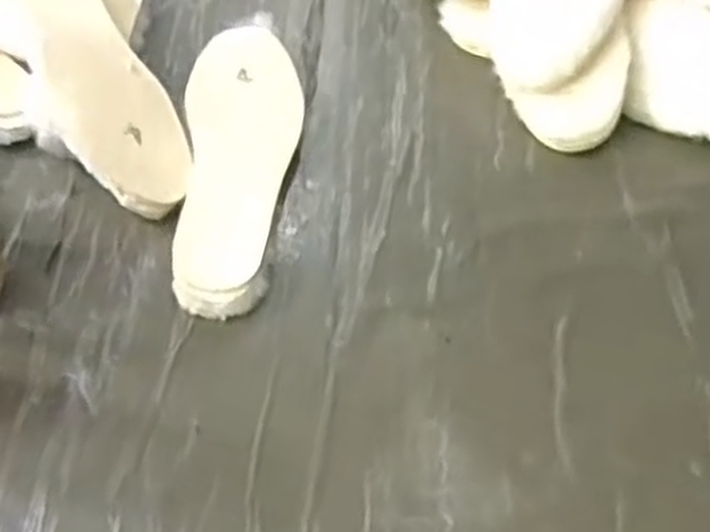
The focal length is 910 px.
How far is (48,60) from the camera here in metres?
0.639

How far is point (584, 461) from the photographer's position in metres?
0.572

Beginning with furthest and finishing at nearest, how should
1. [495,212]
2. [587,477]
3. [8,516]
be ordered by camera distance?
[495,212], [587,477], [8,516]

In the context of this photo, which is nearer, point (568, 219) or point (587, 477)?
point (587, 477)

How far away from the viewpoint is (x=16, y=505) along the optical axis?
0.520 m

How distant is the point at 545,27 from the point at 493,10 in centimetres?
4.9

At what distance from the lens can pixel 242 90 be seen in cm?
69.9

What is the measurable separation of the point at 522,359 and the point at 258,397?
0.173m

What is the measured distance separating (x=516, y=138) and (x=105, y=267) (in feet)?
1.083

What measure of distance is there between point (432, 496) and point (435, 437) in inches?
1.51

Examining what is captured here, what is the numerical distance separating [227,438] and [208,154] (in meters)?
0.217

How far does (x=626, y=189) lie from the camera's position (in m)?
0.696

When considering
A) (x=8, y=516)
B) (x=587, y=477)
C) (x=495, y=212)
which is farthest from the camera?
(x=495, y=212)

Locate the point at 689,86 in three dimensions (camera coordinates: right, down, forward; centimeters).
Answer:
(24.3, -13.3, 70.6)

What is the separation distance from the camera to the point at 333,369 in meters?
0.595

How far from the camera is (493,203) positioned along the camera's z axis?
26.96 inches

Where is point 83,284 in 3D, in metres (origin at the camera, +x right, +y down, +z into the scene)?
(-0.188, 0.013, 0.614)

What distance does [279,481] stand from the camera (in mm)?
548

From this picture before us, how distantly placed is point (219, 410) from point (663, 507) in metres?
0.265

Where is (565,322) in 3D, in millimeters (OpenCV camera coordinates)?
(137, 37, 626)

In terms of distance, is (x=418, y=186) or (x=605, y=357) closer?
(x=605, y=357)

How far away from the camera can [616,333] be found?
62.4 centimetres
